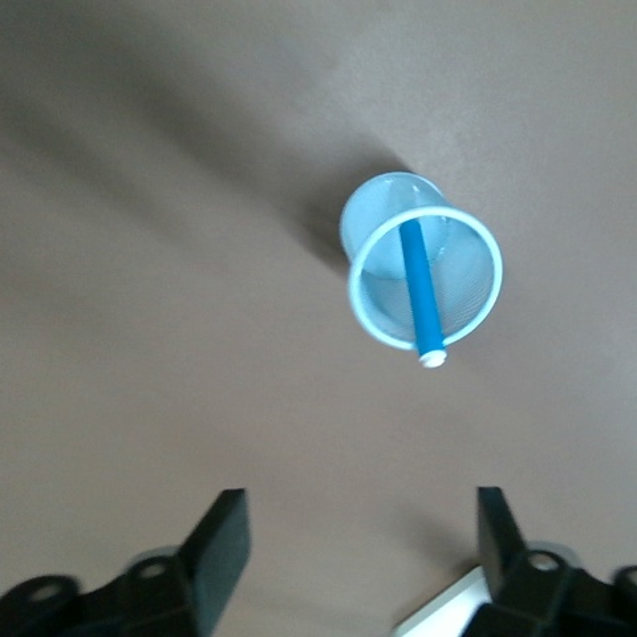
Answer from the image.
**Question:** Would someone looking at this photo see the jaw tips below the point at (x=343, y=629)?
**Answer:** no

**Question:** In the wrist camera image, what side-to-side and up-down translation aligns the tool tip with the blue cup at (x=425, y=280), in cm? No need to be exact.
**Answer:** 3cm to the right / 7cm up

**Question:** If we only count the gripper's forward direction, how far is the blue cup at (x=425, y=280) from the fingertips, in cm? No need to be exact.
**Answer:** roughly 15cm

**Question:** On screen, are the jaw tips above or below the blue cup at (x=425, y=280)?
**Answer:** below

